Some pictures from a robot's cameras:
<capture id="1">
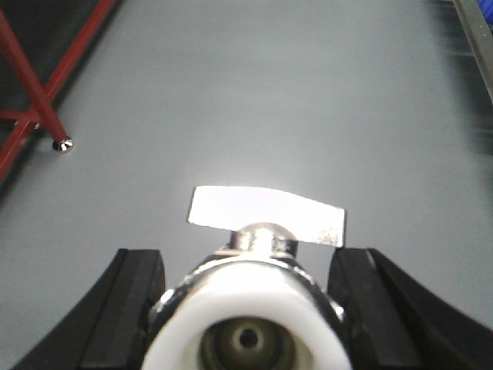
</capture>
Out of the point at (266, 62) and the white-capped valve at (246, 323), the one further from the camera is the point at (266, 62).
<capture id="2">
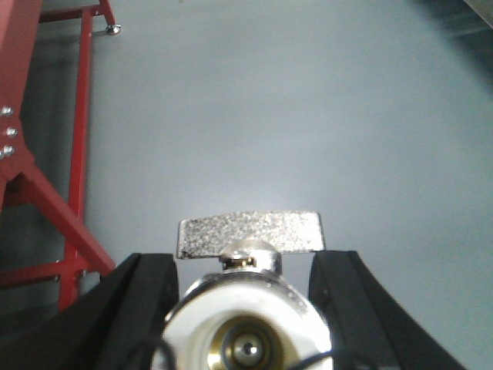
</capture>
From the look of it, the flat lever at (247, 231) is 0.16 m from the camera.
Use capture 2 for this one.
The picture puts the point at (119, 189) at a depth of 1.41 m.
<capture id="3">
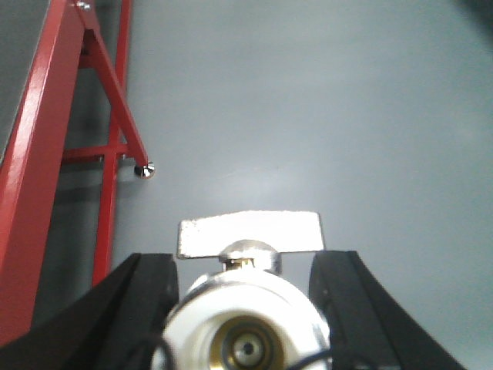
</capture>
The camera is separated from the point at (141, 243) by 1.28 m.
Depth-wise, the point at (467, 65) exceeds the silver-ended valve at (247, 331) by 1.52 m.
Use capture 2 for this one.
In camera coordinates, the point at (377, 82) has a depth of 1.62 m.
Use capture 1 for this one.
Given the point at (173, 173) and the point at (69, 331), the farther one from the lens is the point at (173, 173).
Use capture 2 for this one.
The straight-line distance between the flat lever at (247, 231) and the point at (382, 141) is 1.42 m.
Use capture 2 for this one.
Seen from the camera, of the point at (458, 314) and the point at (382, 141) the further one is the point at (382, 141).
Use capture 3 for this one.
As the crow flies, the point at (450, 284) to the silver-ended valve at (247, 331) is 1.33 m.
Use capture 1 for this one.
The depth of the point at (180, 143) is 1.51 m.
